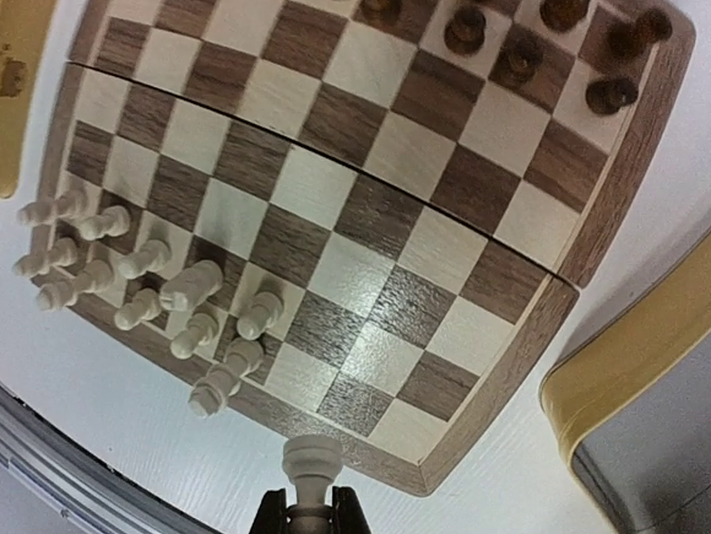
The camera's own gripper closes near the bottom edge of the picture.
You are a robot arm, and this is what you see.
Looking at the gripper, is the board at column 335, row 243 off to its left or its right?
Right
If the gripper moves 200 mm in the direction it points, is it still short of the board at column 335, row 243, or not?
No
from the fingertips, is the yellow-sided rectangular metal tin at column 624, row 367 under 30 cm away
Yes
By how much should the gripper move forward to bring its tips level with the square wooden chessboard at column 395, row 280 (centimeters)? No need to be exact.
10 cm
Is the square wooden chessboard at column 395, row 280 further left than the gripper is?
No
